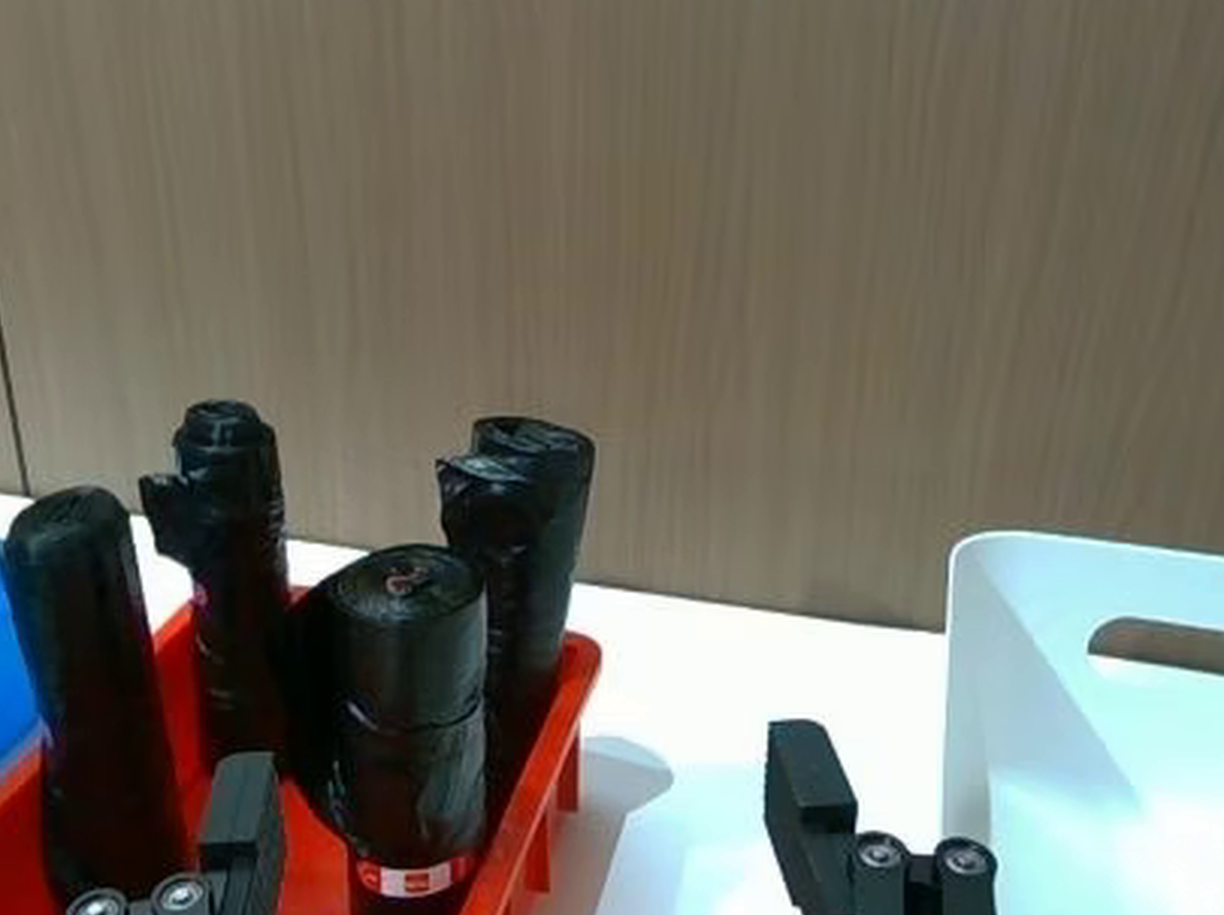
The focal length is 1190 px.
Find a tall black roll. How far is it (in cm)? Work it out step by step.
Location: (116, 834)
Edges: (37, 702), (154, 685)
Size in the image = √((154 − 37)² + (702 − 685)²) = 118 px
Real size ≈ 3.6 cm
Distance from the camera = focal length × real size / size in the image = 1190 × 3.6 / 118 = 36.3 cm
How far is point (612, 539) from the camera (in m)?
0.654
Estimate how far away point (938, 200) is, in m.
0.539
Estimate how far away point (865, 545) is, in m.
0.611
